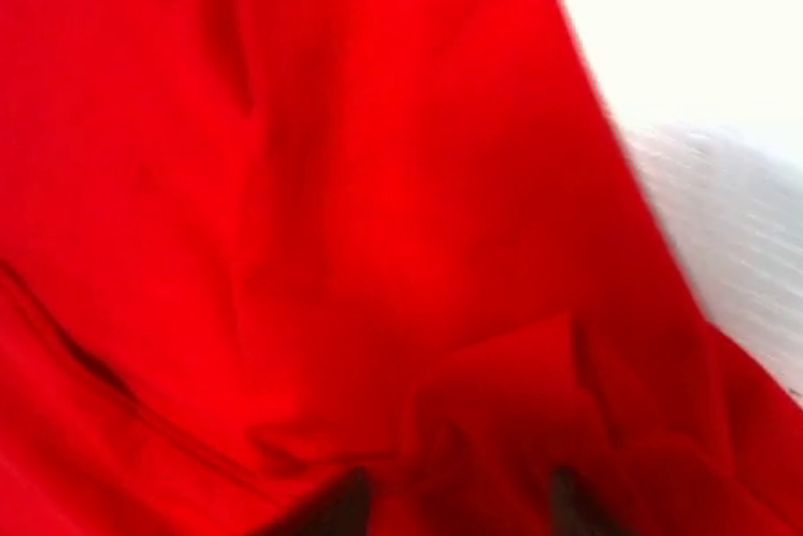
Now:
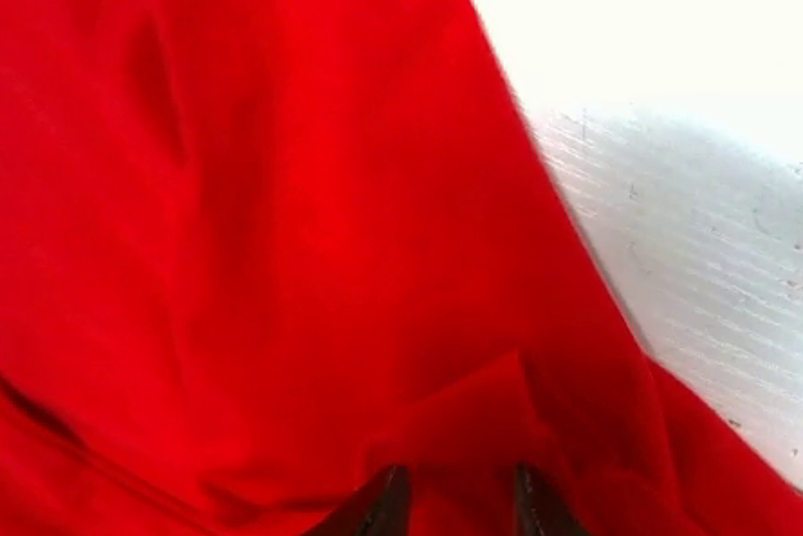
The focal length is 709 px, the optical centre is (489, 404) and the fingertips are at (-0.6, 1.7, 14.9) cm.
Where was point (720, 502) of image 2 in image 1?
[778, 473]
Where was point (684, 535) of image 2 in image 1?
[739, 505]
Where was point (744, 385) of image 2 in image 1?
out of view
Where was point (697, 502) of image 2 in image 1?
[751, 471]
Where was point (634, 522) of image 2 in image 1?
[686, 490]
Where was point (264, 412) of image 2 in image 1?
[316, 366]
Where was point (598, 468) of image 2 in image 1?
[650, 432]
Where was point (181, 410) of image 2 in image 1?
[235, 363]
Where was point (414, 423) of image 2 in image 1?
[465, 381]
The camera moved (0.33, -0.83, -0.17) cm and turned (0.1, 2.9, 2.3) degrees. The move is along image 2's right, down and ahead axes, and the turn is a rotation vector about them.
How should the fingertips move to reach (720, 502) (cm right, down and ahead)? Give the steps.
Match in image 1: (778, 473)
Lens distortion: small
Corrected for the turn = (778, 473) rotated by (-0.1, -2.9, -2.3) degrees = (740, 462)
Disparity in y = 462 - 502 = -40 px
Pixels from centre = 462 - 404 = 58 px
Depth = (focal length * move down - pixels from centre * move ahead) / disparity = (709 * (-0.83) - 58 * (-0.17)) / (-40) = (-588.47 - (-9.86)) / (-40) = -578.61 / (-40) = 14.5 cm
Right of the camera = (x - centre x) * depth / focal length = (720 - 489) * 14.5 / 709 = 4.7 cm
Down from the camera = (y - centre y) * depth / focal length = (502 - 404) * 14.5 / 709 = 2.0 cm
From the fingertips = (right, down, depth) - fingertips = (4.7, 2.0, 14.5) - (-0.6, 1.7, 14.9) = (5.3, 0.3, -0.4) cm
If I closed now, would that point be between the fingertips? no
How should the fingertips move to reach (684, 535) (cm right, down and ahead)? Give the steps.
Match in image 1: (739, 505)
Lens distortion: small
Corrected for the turn = (739, 505) rotated by (-0.1, -2.9, -2.3) degrees = (703, 495)
Disparity in y = 495 - 535 = -40 px
Pixels from centre = 495 - 404 = 91 px
Depth = (focal length * move down - pixels from centre * move ahead) / disparity = (709 * (-0.83) - 91 * (-0.17)) / (-40) = (-588.47 - (-15.47)) / (-40) = -573 / (-40) = 14.3 cm
Right of the camera = (x - centre x) * depth / focal length = (684 - 489) * 14.3 / 709 = 3.9 cm
Down from the camera = (y - centre y) * depth / focal length = (535 - 404) * 14.3 / 709 = 2.6 cm
From the fingertips = (right, down, depth) - fingertips = (3.9, 2.6, 14.3) - (-0.6, 1.7, 14.9) = (4.5, 0.9, -0.6) cm
If I closed now, would that point be between the fingertips? maybe
